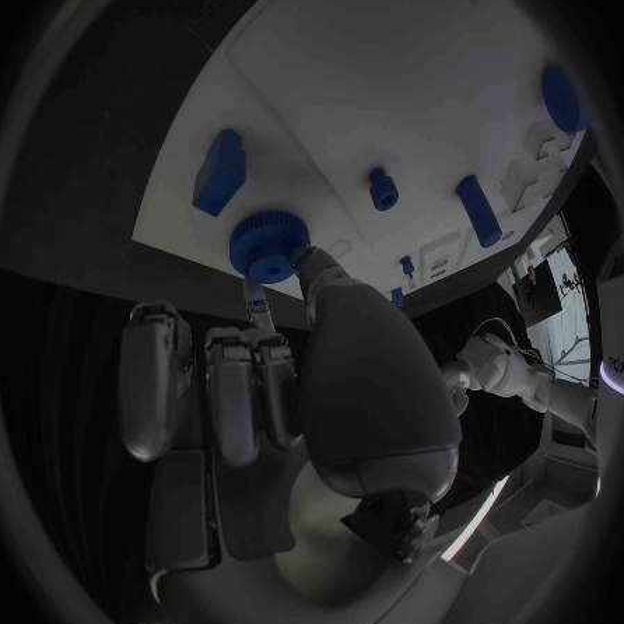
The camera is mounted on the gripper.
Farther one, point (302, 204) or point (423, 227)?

Point (423, 227)

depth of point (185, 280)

Approximately 155 millimeters

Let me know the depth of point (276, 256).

Approximately 117 millimeters

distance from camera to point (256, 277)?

Approximately 134 millimeters

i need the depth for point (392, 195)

Approximately 78 millimeters

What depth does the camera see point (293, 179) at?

Approximately 93 millimeters

